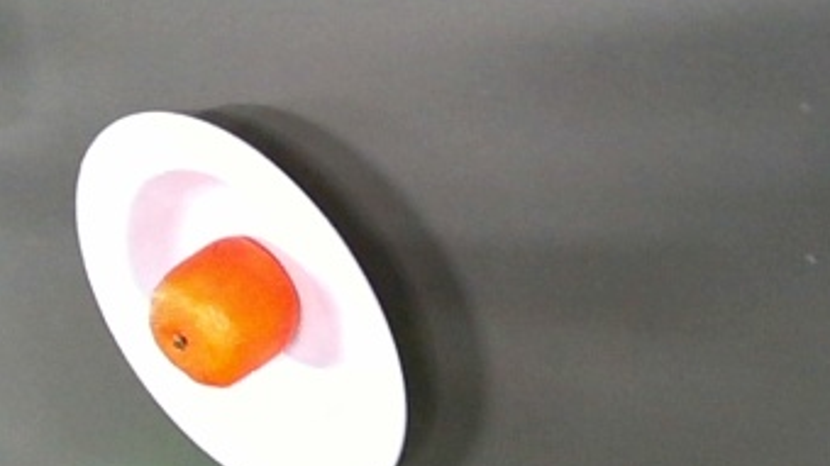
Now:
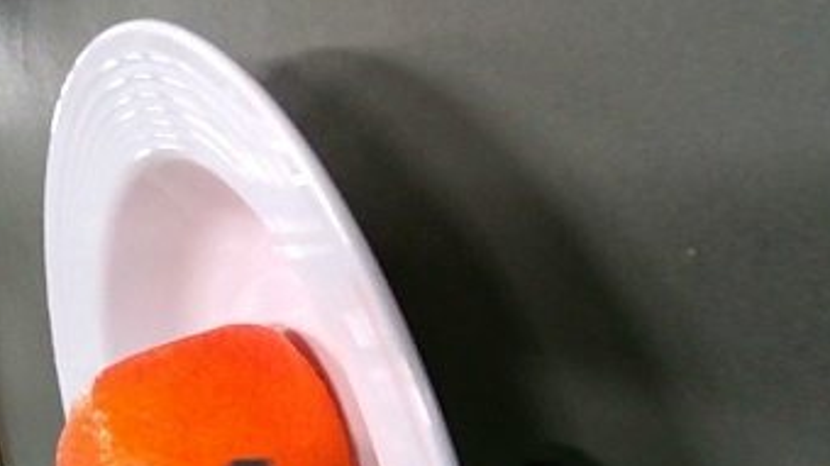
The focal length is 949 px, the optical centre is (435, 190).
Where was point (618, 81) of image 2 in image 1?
[374, 114]
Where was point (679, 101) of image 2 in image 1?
[396, 120]
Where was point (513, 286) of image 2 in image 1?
[349, 194]
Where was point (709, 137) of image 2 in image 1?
[408, 131]
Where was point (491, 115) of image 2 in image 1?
[326, 129]
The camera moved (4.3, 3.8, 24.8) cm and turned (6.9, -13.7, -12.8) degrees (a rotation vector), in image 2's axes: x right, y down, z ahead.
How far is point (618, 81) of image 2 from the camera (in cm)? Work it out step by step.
Same point in image 1: (374, 114)
Lens distortion: small
Without the rotation = (374, 114) rotated by (-6.9, 13.7, 12.8) degrees = (607, 242)
Parallax in y = 242 - 81 = 161 px
Pixels from centre = 242 - 190 = 52 px
Depth = (focal length * move down - pixels from centre * move ahead) / parallax = (949 * 3.8 - 52 * 24.8) / 161 = (3606.2 - 1289.6) / 161 = 2316.6 / 161 = 14.4 cm
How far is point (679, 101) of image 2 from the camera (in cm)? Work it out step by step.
Same point in image 1: (396, 120)
Lens distortion: small
Without the rotation = (396, 120) rotated by (-6.9, 13.7, 12.8) degrees = (628, 252)
Parallax in y = 252 - 101 = 151 px
Pixels from centre = 252 - 190 = 62 px
Depth = (focal length * move down - pixels from centre * move ahead) / parallax = (949 * 3.8 - 62 * 24.8) / 151 = (3606.2 - 1537.6) / 151 = 2068.6 / 151 = 13.7 cm
